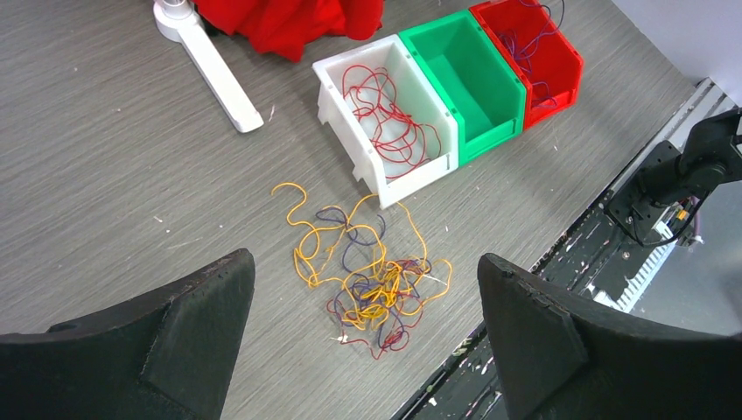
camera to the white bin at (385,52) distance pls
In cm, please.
Its depth is about 47.9 cm.

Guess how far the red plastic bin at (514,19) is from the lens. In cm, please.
56.9 cm from the camera.

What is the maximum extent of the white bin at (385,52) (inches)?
About 7.3 in.

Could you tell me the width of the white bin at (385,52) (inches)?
Around 5.1 in, I'd say.

